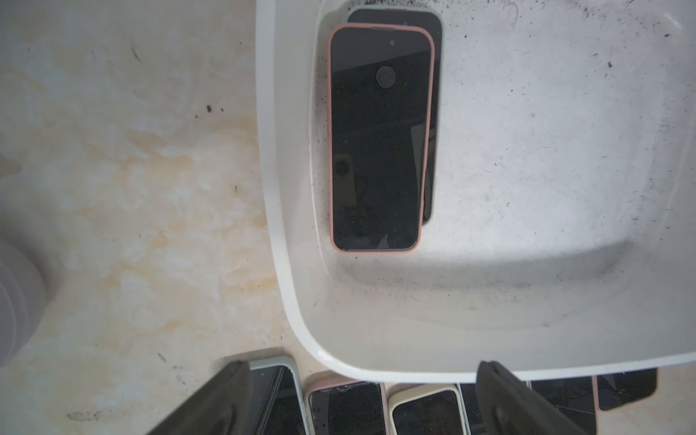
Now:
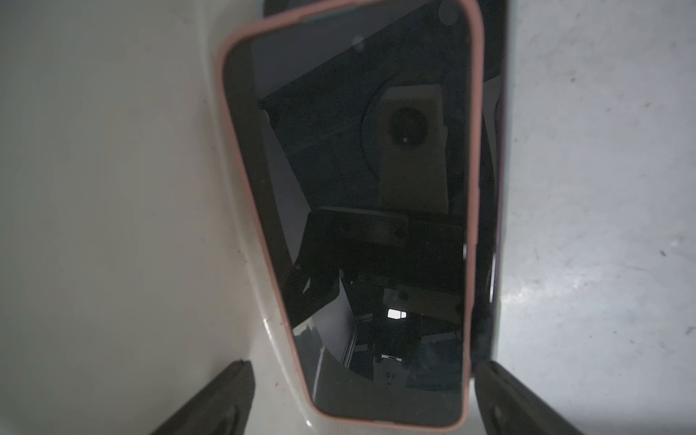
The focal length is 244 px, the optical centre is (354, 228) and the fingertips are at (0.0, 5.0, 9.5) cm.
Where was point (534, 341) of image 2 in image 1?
[449, 211]
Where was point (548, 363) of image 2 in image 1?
[455, 225]
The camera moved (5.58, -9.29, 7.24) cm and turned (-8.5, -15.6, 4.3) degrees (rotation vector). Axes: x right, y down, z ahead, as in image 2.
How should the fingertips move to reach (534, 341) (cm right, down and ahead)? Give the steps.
Same point in image 1: (449, 211)
Lens distortion: small
Without the rotation = (449, 211) rotated by (8.5, 15.6, -4.3) degrees = (538, 156)
Disparity in y = 156 - 341 = -185 px
Pixels from centre = 156 - 228 = -72 px
Depth = (focal length * move down - pixels from centre * move ahead) / disparity = (244 * (-9.29) - (-72) * 7.24) / (-185) = (-2266.76 - (-521.28)) / (-185) = -1745.48 / (-185) = 9.4 cm
Right of the camera ~ 7.0 cm
Down from the camera ~ 4.1 cm
From the fingertips = (right, down, depth) - fingertips = (7.0, 4.1, 9.4) - (0.0, 5.0, 9.5) = (7.0, -0.9, -0.1) cm
Between the fingers? no
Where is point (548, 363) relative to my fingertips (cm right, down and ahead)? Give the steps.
Same point in image 1: (455, 225)
Lens distortion: small
Without the rotation = (455, 225) rotated by (8.5, 15.6, -4.3) degrees = (546, 173)
Disparity in y = 173 - 363 = -190 px
Pixels from centre = 173 - 228 = -55 px
Depth = (focal length * move down - pixels from centre * move ahead) / disparity = (244 * (-9.29) - (-55) * 7.24) / (-190) = (-2266.76 - (-398.2)) / (-190) = -1868.56 / (-190) = 9.8 cm
Right of the camera ~ 7.8 cm
Down from the camera ~ 5.1 cm
From the fingertips = (right, down, depth) - fingertips = (7.8, 5.1, 9.8) - (0.0, 5.0, 9.5) = (7.8, 0.1, 0.3) cm
Between the fingers? no
